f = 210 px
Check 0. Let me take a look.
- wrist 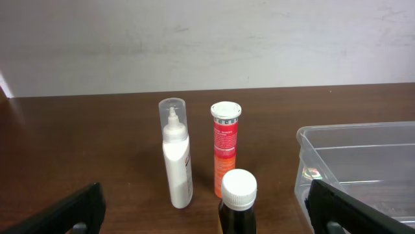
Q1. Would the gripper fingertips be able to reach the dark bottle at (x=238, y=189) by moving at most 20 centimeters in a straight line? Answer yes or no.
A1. yes

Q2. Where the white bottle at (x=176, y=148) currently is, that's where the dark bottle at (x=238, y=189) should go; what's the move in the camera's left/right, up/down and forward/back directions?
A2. left 6.1 centimeters, up 2.3 centimeters and forward 6.9 centimeters

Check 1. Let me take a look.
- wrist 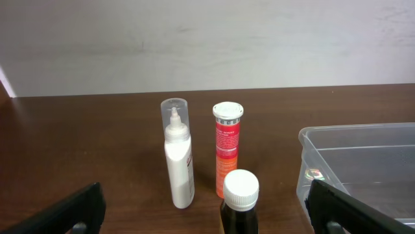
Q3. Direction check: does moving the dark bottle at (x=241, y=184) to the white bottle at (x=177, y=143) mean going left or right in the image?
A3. left

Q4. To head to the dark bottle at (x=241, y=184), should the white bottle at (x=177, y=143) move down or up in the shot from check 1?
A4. down

